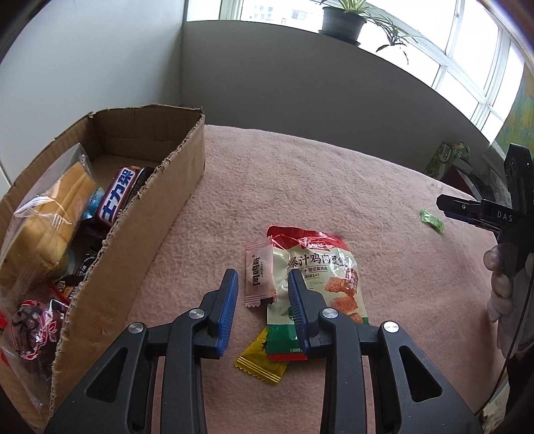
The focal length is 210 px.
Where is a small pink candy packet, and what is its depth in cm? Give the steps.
Pixel: (259, 274)
Endpoints: (245, 274), (273, 272)
Size in the image = √((273 − 245)² + (274 − 272)²) = 28 px
True size ≈ 1.9 cm
Depth = focal length × true size ÷ size in the image = 210 × 1.9 ÷ 28 = 14.2 cm
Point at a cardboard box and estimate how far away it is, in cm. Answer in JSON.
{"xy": [146, 214], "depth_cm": 10.0}
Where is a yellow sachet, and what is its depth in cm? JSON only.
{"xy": [260, 362], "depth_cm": 9.9}
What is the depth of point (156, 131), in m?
0.172
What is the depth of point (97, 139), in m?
0.178
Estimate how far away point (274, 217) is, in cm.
17.6
